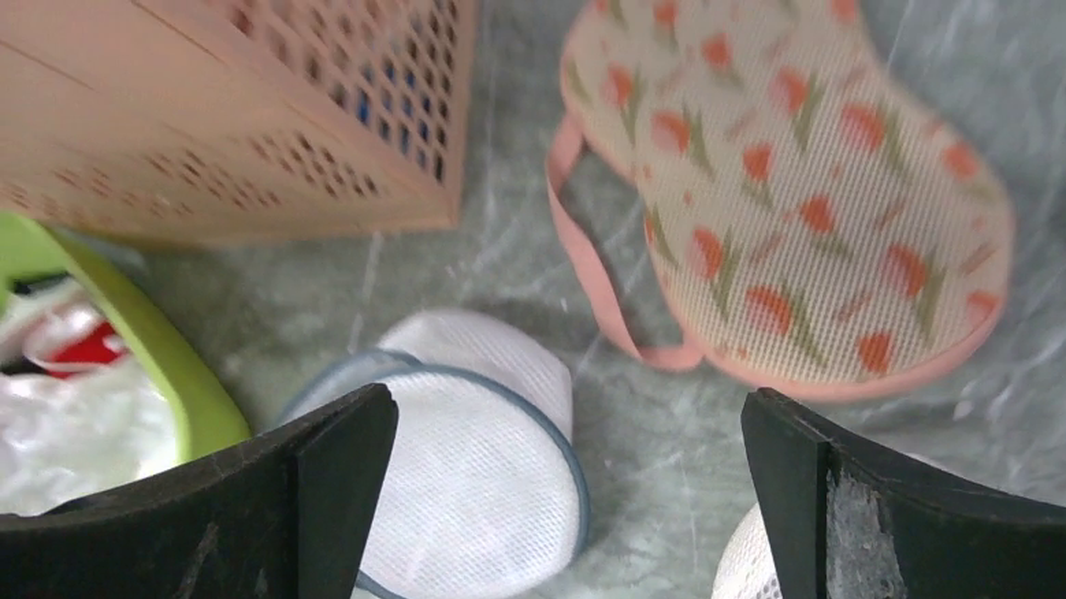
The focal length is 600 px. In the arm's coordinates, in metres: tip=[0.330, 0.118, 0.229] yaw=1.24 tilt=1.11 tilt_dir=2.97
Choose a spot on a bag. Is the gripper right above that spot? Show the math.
Bag: at (832, 222)
Where the gripper would land: (693, 432)
Gap right in the image ~ 0.084 m
Gap up in the image ~ 0.108 m
Image right, in the arm's axes = (cos(yaw), sin(yaw)) = (cos(1.24), sin(1.24)) = (0.325, 0.946)
Image up, in the arm's axes = (-sin(yaw), cos(yaw)) = (-0.946, 0.325)
Move = gap right * image right + gap up * image up = 0.084 * (0.325, 0.946) + 0.108 * (-0.946, 0.325) = (-0.075, 0.115) m
Goal = tip + move = (0.330, 0.118) + (-0.075, 0.115) = (0.255, 0.233) m
Length of the move = sqrt((-0.075)**2 + 0.115**2) = 0.137 m
Lined up (within 0.02 m)? 0.137 >= 0.02, so no
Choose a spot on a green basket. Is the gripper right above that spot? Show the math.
Green basket: at (199, 400)
Where the gripper would land: (693, 432)
Gap right in the image ~ -0.337 m
Gap up in the image ~ 0.022 m
Image right, in the arm's axes = (cos(yaw), sin(yaw)) = (cos(1.24), sin(1.24)) = (0.325, 0.946)
Image up, in the arm's axes = (-sin(yaw), cos(yaw)) = (-0.946, 0.325)
Move = gap right * image right + gap up * image up = -0.337 * (0.325, 0.946) + 0.022 * (-0.946, 0.325) = (-0.130, -0.312) m
Goal = tip + move = (0.330, 0.118) + (-0.130, -0.312) = (0.200, -0.194) m
Length of the move = sqrt((-0.130)**2 + (-0.312)**2) = 0.338 m
Lined up (within 0.02 m)? 0.338 >= 0.02, so no
